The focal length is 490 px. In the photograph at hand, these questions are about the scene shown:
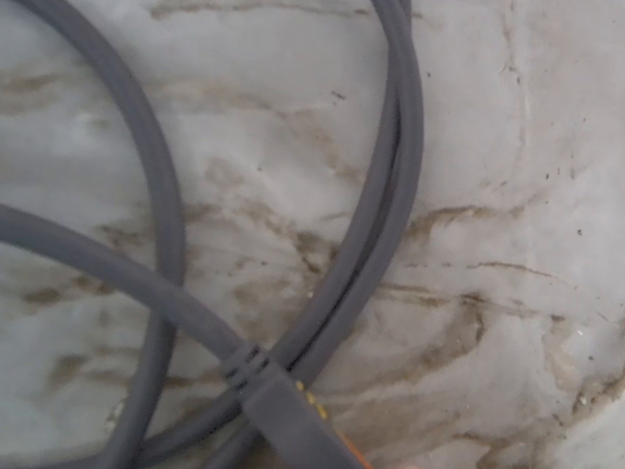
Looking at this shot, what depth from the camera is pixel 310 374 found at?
0.319 ft

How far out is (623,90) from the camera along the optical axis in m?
0.11

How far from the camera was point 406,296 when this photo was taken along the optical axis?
104 mm

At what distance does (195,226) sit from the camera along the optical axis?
0.329 ft

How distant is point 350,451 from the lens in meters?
0.08

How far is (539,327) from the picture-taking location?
0.11m

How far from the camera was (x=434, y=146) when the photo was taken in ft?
0.35

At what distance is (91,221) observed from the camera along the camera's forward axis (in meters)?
0.10

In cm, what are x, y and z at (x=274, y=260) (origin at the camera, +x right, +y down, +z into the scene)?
(-0.6, 0.5, 10.1)

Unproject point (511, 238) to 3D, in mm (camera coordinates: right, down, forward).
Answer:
(46, 1, 107)

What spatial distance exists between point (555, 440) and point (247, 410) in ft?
0.24

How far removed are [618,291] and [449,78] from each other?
0.210 feet

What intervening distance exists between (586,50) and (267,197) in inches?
3.32

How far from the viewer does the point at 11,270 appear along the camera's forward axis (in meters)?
0.10

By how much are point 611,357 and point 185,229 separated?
0.10m

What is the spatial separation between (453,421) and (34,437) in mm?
78

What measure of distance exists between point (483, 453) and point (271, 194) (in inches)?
2.76

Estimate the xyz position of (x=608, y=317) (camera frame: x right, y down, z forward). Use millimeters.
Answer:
(73, 19, 109)
